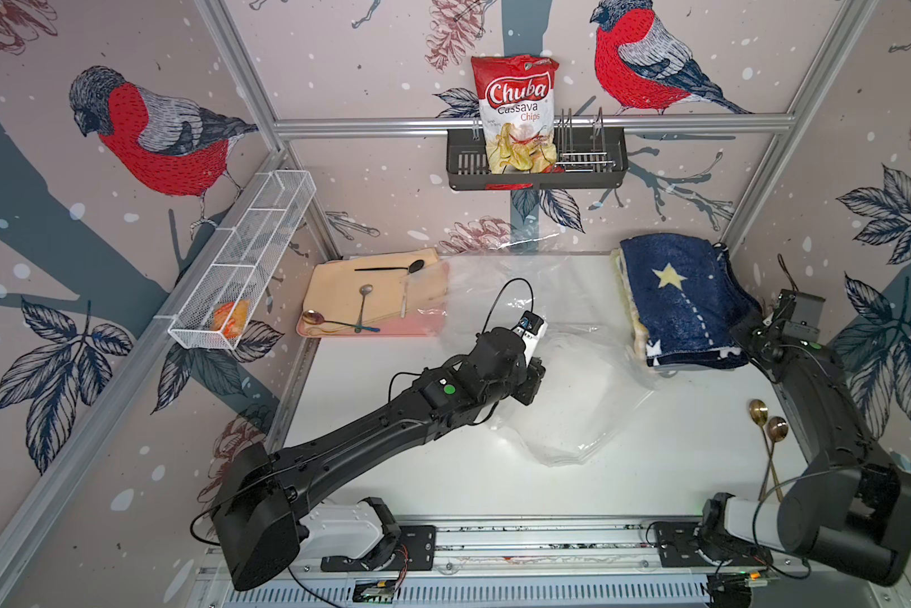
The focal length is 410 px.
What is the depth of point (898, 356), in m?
0.726
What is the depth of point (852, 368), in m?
0.823
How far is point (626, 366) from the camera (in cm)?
93.7
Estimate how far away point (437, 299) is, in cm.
111.9
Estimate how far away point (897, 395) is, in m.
0.727
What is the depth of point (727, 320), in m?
0.872
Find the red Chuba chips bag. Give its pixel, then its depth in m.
(516, 105), 0.832 m
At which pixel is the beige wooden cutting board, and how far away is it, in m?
(402, 282), 1.167 m
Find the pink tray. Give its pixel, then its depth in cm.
(399, 292), 114.6 cm
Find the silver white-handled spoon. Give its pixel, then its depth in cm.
(407, 275), 117.0 cm
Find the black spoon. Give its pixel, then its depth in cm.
(415, 266), 120.6 cm
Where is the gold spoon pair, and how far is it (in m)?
(758, 410), 0.899 m
